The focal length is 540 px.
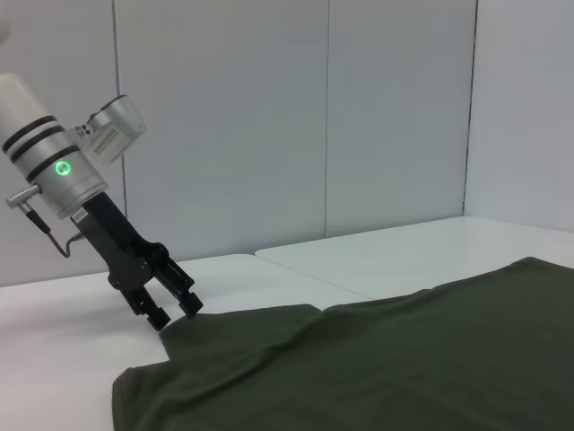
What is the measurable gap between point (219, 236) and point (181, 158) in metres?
0.155

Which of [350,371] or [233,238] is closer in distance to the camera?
[350,371]

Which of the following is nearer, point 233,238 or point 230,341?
point 230,341

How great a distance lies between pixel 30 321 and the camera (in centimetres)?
63.3

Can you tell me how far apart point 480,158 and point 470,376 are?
0.892 metres

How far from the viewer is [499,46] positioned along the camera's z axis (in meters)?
1.209

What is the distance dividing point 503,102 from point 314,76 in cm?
46.3

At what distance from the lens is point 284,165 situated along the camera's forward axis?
1.019 m

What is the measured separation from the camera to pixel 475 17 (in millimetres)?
1250

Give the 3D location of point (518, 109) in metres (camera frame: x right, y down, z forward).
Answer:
(0.488, -0.232, 1.181)

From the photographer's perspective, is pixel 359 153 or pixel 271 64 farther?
pixel 359 153

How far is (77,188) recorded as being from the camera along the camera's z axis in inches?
22.23

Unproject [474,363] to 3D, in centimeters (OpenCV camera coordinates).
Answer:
(16.8, 13.5, 50.5)

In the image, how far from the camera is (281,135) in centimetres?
100.5

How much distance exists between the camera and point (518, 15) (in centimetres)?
116.3

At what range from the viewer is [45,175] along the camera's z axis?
558 millimetres

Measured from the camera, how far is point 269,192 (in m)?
1.010

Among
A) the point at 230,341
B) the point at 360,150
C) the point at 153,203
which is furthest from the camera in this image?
the point at 360,150

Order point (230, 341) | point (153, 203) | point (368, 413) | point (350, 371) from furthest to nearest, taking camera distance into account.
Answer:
1. point (153, 203)
2. point (230, 341)
3. point (350, 371)
4. point (368, 413)

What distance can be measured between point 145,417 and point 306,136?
71.1 cm

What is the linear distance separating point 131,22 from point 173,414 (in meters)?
0.621

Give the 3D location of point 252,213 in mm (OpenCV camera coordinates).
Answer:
(-73, -6, 994)

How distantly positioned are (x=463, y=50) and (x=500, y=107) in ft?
0.507
